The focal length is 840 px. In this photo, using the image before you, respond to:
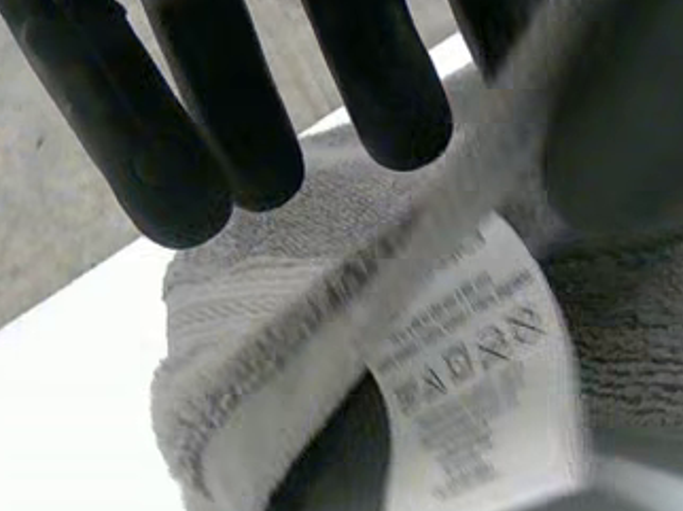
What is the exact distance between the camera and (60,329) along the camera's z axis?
54.2 cm

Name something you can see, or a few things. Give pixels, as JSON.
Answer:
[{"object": "label", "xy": [465, 399]}]

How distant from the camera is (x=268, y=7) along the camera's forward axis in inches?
27.00

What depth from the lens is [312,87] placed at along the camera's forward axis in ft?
2.323

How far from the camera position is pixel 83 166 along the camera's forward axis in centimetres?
64.8

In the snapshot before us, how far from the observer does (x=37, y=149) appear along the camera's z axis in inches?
24.94

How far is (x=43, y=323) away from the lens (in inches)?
22.82
